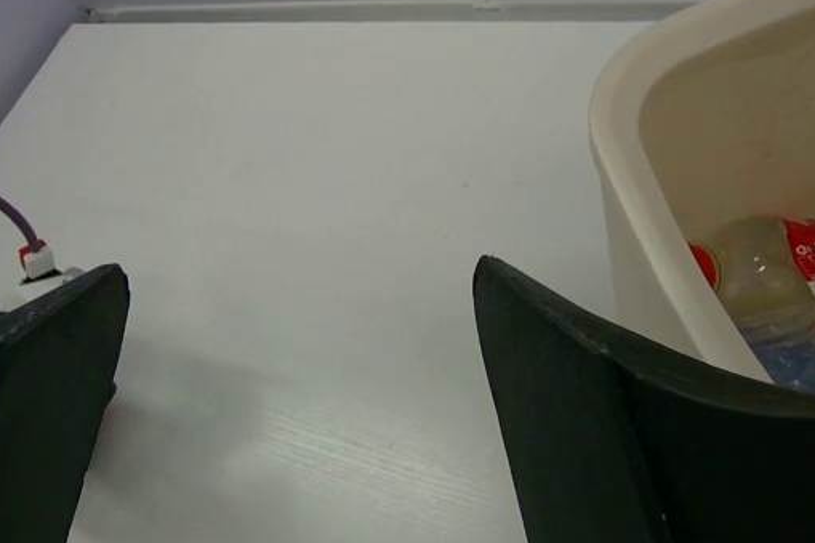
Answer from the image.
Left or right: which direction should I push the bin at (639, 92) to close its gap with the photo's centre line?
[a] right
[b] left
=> [b] left
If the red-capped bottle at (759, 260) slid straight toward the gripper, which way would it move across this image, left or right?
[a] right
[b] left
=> [b] left
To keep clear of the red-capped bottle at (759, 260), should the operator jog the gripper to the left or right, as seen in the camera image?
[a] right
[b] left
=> [b] left
